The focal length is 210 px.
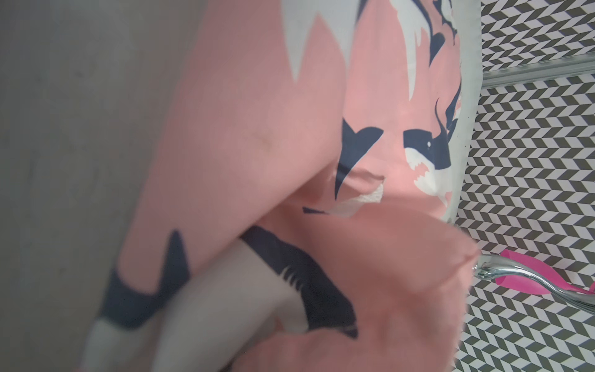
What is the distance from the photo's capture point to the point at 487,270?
0.431 meters

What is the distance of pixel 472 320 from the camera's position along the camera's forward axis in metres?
0.570

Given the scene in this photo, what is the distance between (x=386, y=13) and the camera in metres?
0.105

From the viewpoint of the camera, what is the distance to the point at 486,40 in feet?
1.571

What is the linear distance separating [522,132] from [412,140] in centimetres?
66.6

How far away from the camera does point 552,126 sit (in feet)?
1.742

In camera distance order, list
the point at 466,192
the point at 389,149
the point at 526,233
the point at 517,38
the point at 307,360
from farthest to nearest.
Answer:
1. the point at 466,192
2. the point at 526,233
3. the point at 517,38
4. the point at 389,149
5. the point at 307,360

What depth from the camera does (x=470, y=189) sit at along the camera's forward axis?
0.622 m

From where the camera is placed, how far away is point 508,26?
0.440m

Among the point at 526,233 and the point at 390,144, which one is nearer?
the point at 390,144

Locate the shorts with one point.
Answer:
[257, 144]

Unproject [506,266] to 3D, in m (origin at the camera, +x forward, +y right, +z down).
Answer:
(0.412, 0.395, 0.135)

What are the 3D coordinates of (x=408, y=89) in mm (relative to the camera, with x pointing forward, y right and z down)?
(135, 65, -64)

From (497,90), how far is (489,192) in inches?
10.98

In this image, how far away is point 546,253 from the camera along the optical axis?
50.9 centimetres

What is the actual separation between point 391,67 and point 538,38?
0.622m

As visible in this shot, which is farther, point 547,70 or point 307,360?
point 547,70

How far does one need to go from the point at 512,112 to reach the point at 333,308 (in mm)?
790
